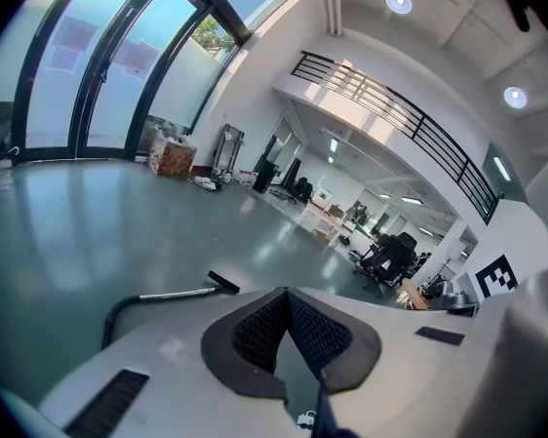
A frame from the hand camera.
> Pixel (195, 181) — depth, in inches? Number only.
89.5
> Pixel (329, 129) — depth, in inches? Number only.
158.4
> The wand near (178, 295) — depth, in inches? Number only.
30.3
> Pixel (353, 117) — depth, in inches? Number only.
93.9
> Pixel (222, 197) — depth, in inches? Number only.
94.8
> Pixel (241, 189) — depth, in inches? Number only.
131.3
